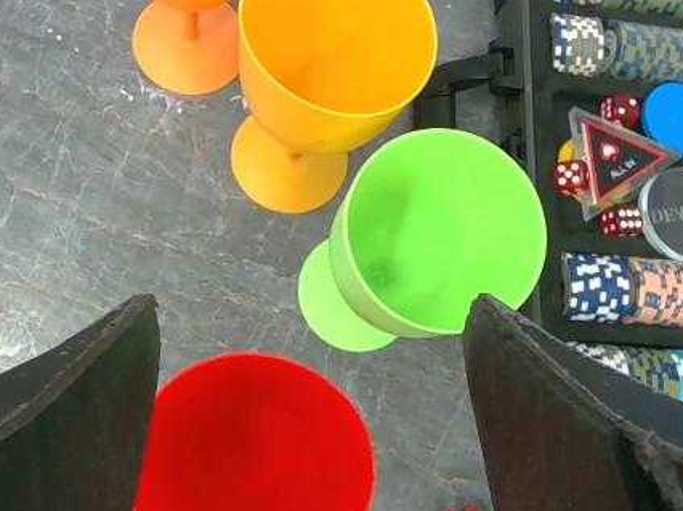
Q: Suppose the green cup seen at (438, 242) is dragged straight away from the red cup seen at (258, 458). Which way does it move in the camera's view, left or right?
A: Right
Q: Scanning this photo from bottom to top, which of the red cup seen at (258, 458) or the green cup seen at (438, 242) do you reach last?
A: The green cup
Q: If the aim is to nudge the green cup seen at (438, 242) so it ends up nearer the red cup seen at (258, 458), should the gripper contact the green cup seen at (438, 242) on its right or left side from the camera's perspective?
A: Right
